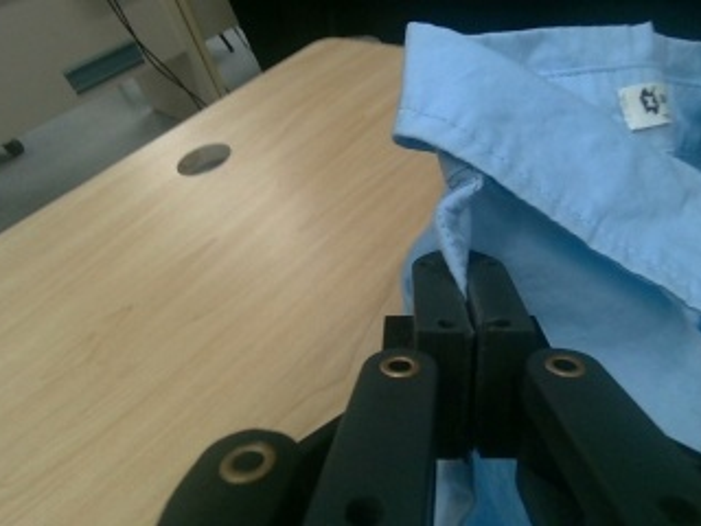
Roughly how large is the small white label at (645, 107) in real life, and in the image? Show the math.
Physical size ≈ 1.4 cm
Edges: (640, 83), (649, 126)
Size in pixels = sqrt((649 - 640)^2 + (126 - 83)^2) = 44 px
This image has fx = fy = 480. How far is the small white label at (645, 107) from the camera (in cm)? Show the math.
Distance from the camera = focal length * physical size / size in pixels = 480 * 1.4 / 44 = 15.3 cm
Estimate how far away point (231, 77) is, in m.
1.942
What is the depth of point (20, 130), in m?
1.224
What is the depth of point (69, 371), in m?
0.275
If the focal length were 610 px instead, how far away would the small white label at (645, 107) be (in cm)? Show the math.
Distance from the camera = focal length * physical size / size in pixels = 610 * 1.4 / 44 = 19.4 cm
